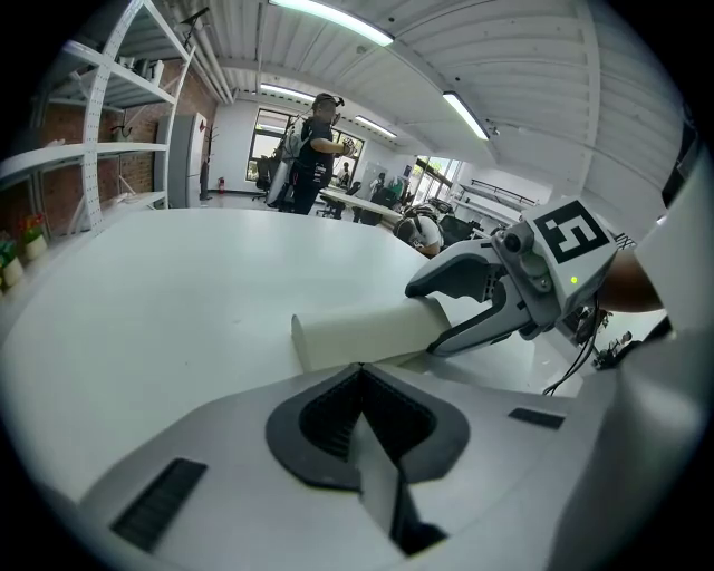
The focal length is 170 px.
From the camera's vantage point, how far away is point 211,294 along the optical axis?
146 millimetres

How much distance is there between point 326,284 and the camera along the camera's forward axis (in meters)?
0.22

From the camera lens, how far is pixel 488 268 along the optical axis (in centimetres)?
16.2

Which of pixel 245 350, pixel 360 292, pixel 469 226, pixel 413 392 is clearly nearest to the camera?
pixel 413 392

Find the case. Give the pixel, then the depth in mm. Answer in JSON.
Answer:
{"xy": [363, 335], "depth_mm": 130}

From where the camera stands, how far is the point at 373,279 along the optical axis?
10.75 inches

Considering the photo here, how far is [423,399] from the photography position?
6.6 cm

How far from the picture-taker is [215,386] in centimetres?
8.5

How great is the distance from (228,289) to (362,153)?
614.9cm

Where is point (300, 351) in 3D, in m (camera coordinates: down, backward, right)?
(0.054, -0.122, -0.045)

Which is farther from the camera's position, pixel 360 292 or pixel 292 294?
pixel 360 292

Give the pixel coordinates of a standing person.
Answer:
(312, 141)

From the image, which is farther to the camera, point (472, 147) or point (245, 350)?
point (472, 147)

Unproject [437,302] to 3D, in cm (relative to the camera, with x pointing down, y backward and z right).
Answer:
(2.3, -17.9, 9.0)

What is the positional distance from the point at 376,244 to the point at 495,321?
0.35 metres

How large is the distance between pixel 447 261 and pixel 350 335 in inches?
5.29

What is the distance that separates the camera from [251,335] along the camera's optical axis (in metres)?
0.13

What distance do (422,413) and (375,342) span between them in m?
0.07

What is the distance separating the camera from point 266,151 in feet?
12.59
